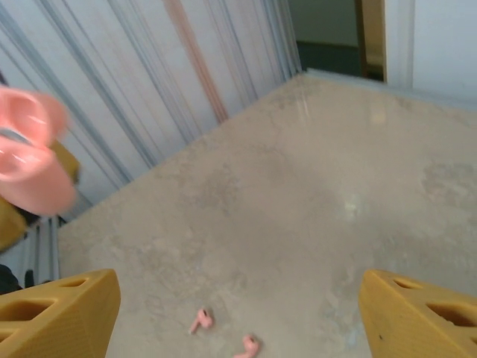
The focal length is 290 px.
the earbud near [204, 320] offset from fingertips along pointing direction	17 cm
the earbud near [204, 320] vertical displacement from TCP boresight, wrist camera	Down 24 cm
the earbud near [204, 320] L/R of the jaws	Left
